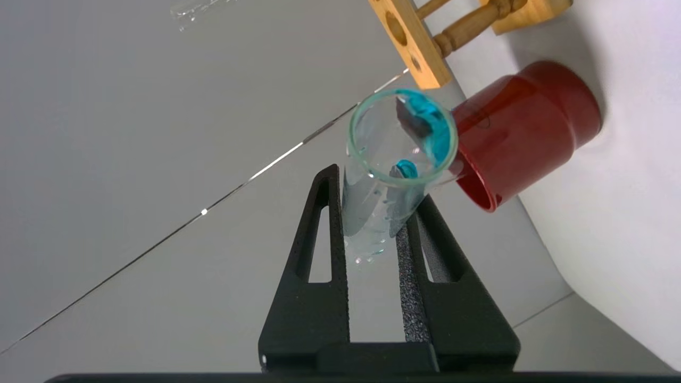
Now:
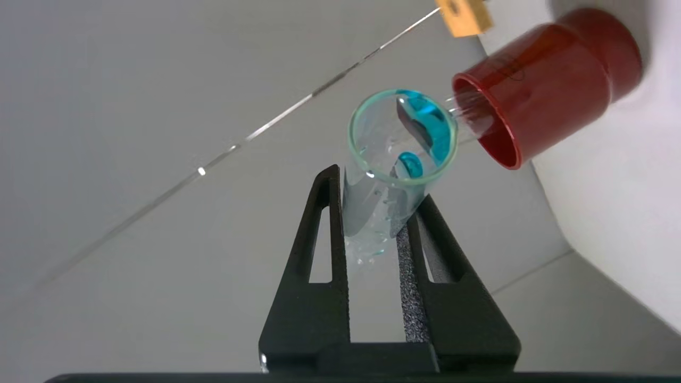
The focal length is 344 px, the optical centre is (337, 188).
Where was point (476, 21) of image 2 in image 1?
[435, 76]
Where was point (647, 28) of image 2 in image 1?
[599, 80]
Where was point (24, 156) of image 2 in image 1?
[28, 203]
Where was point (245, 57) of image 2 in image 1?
[239, 108]
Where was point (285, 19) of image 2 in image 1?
[277, 74]
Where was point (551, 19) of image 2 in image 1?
[518, 70]
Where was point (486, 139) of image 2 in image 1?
[462, 180]
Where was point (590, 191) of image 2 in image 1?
[579, 231]
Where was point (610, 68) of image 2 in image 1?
[570, 116]
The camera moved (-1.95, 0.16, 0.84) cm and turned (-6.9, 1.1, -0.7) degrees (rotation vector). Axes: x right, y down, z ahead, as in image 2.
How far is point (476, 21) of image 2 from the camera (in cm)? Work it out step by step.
Match in image 1: (435, 76)
Lens distortion: small
Without the rotation = (435, 76) rotated by (6.9, -1.1, 0.7) degrees = (434, 30)
Shift in x = 434 − 476 = -42 px
Pixels from centre = 434 − 337 = 97 px
Depth = (focal length × move right − pixels from centre × move ahead) / shift = (344 × (-1.95) − 97 × 0.84) / (-42) = (-670.8 − 81.48) / (-42) = -752.28 / (-42) = 17.9 cm
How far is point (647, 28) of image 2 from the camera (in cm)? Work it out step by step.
Match in image 1: (599, 80)
Lens distortion: small
Without the rotation = (599, 80) rotated by (6.9, -1.1, 0.7) degrees = (602, 38)
Shift in x = 602 − 647 = -45 px
Pixels from centre = 602 − 337 = 265 px
Depth = (focal length × move right − pixels from centre × move ahead) / shift = (344 × (-1.95) − 265 × 0.84) / (-45) = (-670.8 − 222.6) / (-45) = -893.4 / (-45) = 19.9 cm
